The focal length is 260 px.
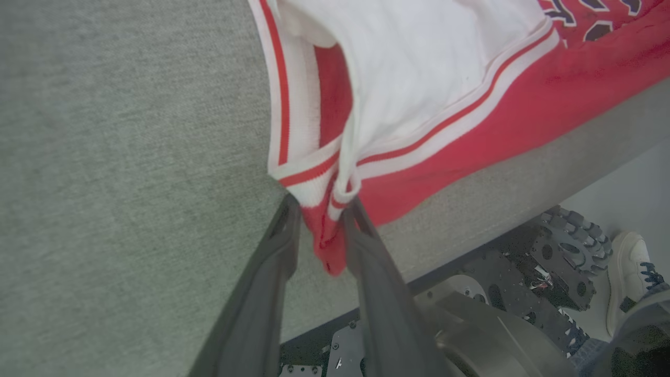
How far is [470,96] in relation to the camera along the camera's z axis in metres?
0.136

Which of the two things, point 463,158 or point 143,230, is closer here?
point 143,230

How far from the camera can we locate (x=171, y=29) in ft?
0.335

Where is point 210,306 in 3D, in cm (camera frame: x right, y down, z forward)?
(-5.5, 5.6, 11.1)

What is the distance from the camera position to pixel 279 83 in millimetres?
112

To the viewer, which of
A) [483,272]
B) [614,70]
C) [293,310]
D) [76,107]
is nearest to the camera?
[76,107]

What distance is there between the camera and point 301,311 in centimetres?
13.0

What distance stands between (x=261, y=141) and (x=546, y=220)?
1.802ft

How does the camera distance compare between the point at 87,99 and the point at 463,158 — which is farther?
the point at 463,158

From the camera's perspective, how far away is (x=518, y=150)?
0.152m

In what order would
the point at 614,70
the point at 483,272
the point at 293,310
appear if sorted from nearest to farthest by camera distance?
the point at 293,310
the point at 614,70
the point at 483,272

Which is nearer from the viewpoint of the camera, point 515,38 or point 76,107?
point 76,107

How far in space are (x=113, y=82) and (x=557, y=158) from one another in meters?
0.259

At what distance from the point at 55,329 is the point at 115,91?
96mm

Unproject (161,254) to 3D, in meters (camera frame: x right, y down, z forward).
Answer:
(-0.071, 0.031, 0.103)

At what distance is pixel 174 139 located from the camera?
0.103 metres

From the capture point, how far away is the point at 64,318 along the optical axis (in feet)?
0.306

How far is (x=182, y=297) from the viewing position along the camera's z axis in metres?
0.107

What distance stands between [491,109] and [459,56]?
3.4 centimetres

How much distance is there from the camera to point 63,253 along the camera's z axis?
0.093 meters

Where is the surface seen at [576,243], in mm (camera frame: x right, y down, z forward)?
(434, 115, 444)

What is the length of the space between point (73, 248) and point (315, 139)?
105 mm

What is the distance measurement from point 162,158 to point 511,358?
34.5 centimetres
